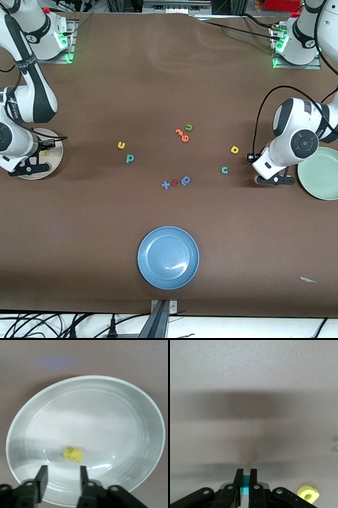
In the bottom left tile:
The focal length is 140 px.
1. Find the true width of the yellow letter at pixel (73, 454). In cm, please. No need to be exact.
2
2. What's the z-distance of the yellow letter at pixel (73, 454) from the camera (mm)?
185
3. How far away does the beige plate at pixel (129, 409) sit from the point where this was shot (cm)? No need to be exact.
17
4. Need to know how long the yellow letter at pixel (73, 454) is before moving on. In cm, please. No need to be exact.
3
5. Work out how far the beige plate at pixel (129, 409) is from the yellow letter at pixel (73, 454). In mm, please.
92
